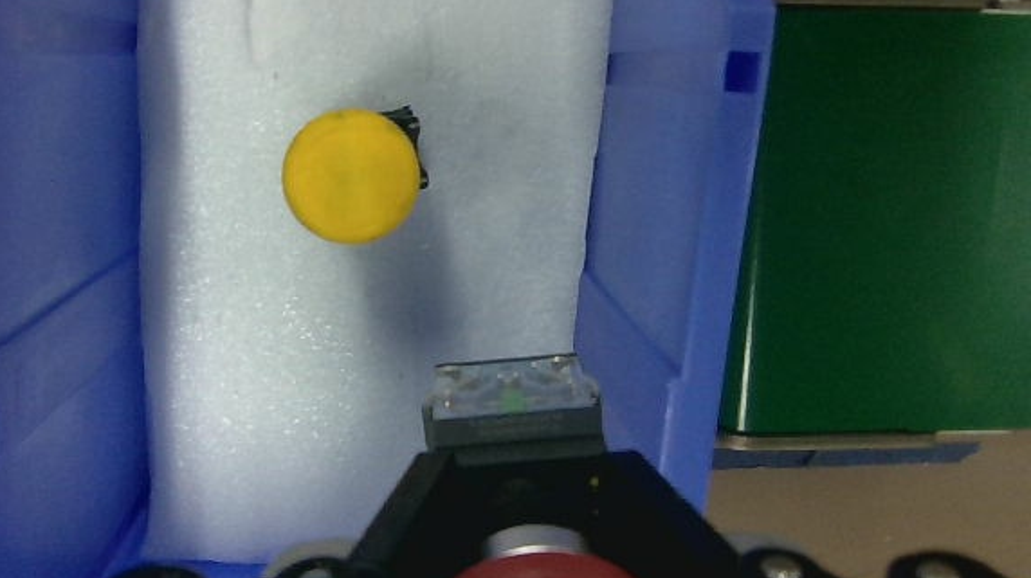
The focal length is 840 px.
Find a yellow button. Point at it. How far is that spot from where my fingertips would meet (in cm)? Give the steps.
Where the fingertips would meet: at (523, 499), depth ≈ 16.0 cm
Yellow button: at (352, 170), depth ≈ 23.1 cm
Ahead = object depth - fingertip depth = 23.1 - 16.0 = 7.1 cm
Right of the fingertips ≈ -4.2 cm
Down from the fingertips ≈ -6.6 cm
Total distance = sqrt(ahead^2 + right^2 + down^2) = sqrt(7.1^2 + (-4.2)^2 + (-6.6)^2) = 10.6 cm
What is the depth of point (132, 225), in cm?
30.3
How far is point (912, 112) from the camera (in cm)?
27.9
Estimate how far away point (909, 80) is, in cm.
27.7
